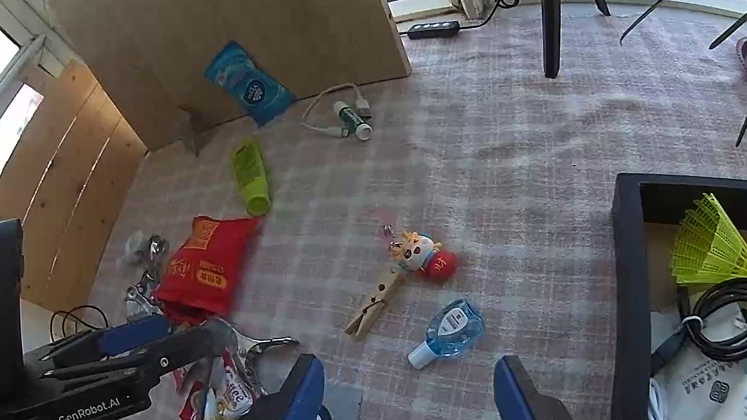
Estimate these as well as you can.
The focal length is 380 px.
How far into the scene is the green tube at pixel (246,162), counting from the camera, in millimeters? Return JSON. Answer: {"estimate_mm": 406}
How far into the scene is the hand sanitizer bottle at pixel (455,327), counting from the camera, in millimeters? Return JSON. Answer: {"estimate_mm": 237}
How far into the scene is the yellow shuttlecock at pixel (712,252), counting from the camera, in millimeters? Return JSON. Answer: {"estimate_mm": 161}
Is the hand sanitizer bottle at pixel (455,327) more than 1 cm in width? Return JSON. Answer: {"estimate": true}
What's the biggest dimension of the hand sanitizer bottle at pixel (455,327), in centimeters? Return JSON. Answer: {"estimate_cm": 6}
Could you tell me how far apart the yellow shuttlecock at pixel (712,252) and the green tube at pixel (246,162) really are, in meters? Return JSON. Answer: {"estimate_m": 0.46}
